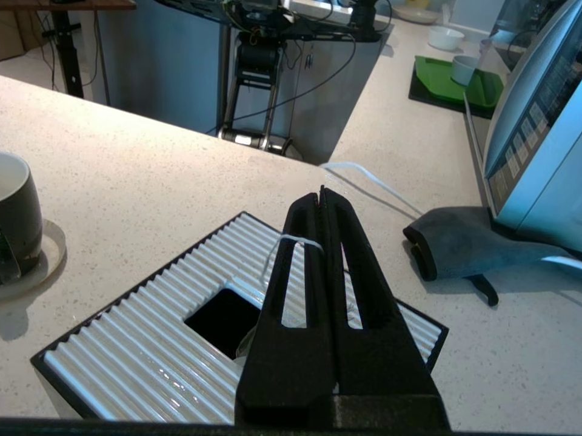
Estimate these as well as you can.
[request] Given the spot at (63, 393) and the grey cloth at (474, 241), return the one closer to the camera.
(a) the spot at (63, 393)
(b) the grey cloth at (474, 241)
[reply] (a) the spot at (63, 393)
[request] Let me know the depth of the spot at (518, 406).
(a) 12.9 inches
(b) 22.0 inches
[reply] (a) 12.9 inches
[request] Camera distance of the spot at (160, 141)?
(a) 39.7 inches
(b) 22.4 inches
[reply] (b) 22.4 inches
[request] Depth reading at the spot at (137, 163)?
(a) 5.4 inches
(b) 20.4 inches
(c) 10.5 inches
(d) 2.8 inches
[reply] (b) 20.4 inches
[request] When you look at this picture and think about how far things are from the camera, which would you say is nearer, the spot at (407, 100) or the spot at (259, 283)?
(a) the spot at (259, 283)
(b) the spot at (407, 100)
[reply] (a) the spot at (259, 283)
